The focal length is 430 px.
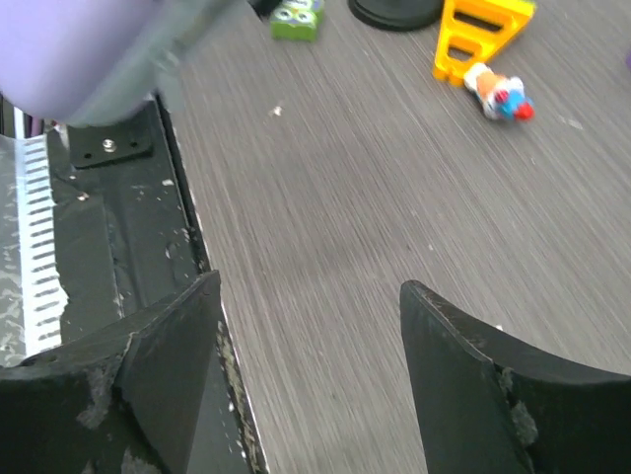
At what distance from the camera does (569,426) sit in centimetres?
5.3

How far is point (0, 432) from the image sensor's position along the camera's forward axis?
52 mm

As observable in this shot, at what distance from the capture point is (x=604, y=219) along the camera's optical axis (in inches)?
14.45

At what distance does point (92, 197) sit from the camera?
1.169 feet

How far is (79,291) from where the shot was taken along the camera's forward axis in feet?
1.04

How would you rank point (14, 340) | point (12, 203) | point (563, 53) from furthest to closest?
point (563, 53) → point (12, 203) → point (14, 340)

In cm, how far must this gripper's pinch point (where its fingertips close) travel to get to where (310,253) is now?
19.4

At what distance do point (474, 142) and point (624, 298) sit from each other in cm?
18.1

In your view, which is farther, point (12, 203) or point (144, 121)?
point (144, 121)

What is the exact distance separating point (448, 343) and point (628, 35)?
1.900 ft

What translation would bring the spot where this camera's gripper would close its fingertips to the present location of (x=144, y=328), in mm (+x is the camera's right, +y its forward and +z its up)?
(-36, -54, -3)

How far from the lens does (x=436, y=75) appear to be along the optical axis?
442mm

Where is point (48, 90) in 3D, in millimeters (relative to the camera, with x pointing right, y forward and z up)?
(-90, 142, 49)

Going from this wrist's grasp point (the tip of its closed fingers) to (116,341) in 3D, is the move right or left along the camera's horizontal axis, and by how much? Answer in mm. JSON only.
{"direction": "left", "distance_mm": 38}

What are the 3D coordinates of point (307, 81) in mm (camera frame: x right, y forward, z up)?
(-9, 436, 159)

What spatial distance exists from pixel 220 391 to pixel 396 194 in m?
0.21

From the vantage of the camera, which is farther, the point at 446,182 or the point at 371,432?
the point at 446,182

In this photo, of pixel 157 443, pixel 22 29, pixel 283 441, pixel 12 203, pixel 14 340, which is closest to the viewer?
pixel 157 443

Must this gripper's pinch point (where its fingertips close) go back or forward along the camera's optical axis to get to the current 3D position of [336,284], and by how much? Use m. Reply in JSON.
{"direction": "forward", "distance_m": 0.181}

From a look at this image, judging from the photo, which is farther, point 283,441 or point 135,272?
point 135,272

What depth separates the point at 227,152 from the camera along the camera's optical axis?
15.33 inches

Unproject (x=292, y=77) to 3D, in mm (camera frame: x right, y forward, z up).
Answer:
(-24, 439, 164)

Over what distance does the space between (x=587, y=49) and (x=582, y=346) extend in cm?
35.1

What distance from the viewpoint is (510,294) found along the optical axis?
0.33 metres

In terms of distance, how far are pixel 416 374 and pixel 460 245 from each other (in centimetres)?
24.6

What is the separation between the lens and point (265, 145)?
1.296ft

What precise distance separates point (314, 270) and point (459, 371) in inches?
9.86
